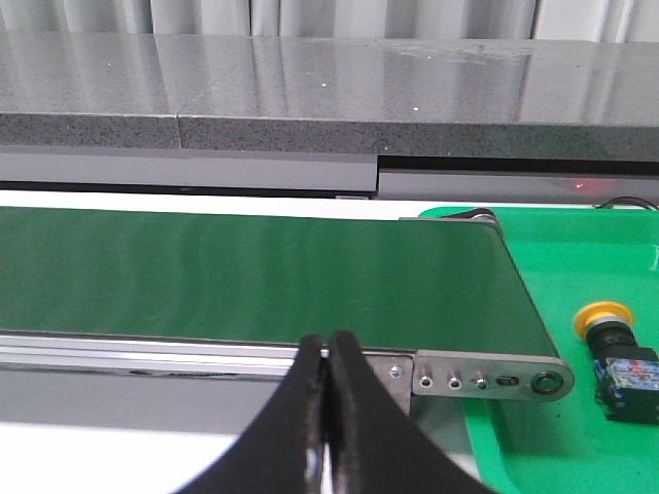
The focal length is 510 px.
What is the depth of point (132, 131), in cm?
56.4
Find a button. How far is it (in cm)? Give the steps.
Location: (616, 345)
Edge pixels: (604, 301), (640, 423)
Apparent size = sqrt((640 - 604)**2 + (423 - 301)**2) = 127 px
Actual size ~ 8.6 cm
Distance = focal length * actual size / apparent size = 510 * 8.6 / 127 = 34.5 cm
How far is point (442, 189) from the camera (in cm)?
60.1
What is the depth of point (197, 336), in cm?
27.8
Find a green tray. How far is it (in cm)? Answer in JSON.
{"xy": [534, 453], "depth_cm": 29.1}
